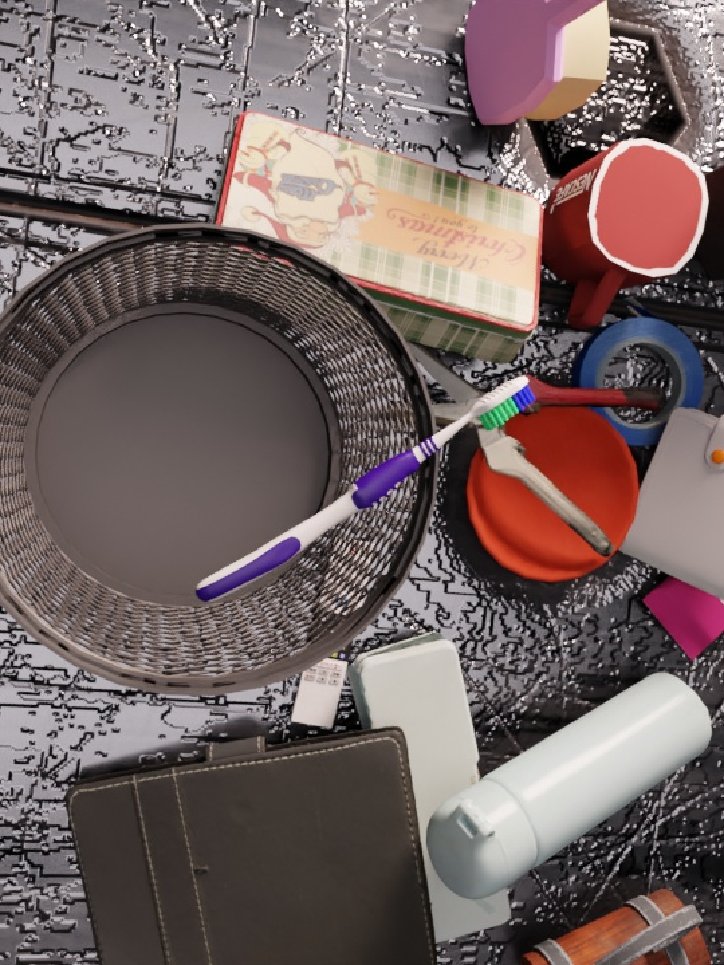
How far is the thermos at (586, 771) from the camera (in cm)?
80.9
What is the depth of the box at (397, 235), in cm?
77.1
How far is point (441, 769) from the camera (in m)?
0.784
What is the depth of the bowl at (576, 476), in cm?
84.1
